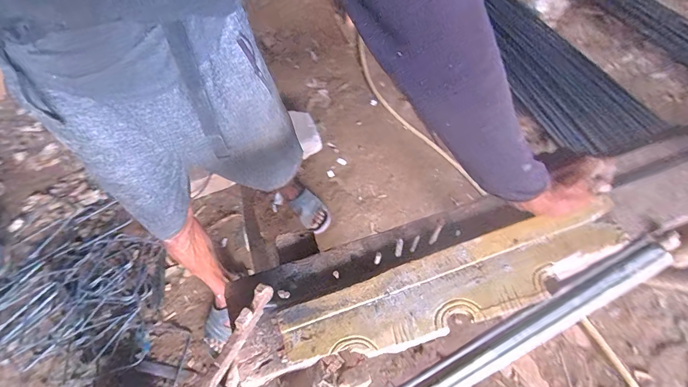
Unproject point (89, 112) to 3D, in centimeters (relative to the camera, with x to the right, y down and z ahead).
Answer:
(-39.1, -12.5, 51.8)

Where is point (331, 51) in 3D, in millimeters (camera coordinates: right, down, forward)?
(-70, -824, 1951)

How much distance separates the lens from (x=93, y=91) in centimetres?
46.0

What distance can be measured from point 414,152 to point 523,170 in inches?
46.12

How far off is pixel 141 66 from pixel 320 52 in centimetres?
166.7

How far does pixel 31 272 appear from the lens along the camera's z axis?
4.198 feet

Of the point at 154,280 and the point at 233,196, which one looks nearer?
the point at 154,280

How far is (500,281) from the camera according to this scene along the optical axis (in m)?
0.392

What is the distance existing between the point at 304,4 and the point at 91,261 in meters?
1.718

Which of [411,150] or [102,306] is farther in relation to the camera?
[411,150]

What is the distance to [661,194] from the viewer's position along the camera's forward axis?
1.600 ft

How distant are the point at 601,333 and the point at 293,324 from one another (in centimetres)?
116.3

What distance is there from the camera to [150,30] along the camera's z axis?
0.393 metres

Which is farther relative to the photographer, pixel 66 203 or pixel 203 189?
pixel 66 203

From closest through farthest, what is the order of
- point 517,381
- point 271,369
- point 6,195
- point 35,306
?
1. point 271,369
2. point 517,381
3. point 35,306
4. point 6,195

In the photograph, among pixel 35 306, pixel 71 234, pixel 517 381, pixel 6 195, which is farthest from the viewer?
pixel 6 195

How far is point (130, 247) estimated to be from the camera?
131.6 centimetres

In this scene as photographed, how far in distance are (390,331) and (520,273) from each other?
169mm

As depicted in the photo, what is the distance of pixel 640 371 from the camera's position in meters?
1.015

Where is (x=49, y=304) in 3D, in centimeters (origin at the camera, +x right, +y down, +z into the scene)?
(-101.3, 38.0, 116.2)

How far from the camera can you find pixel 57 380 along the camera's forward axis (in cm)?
107.9

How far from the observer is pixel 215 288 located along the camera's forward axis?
104.9 cm

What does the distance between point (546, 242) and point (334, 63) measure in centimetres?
173.2
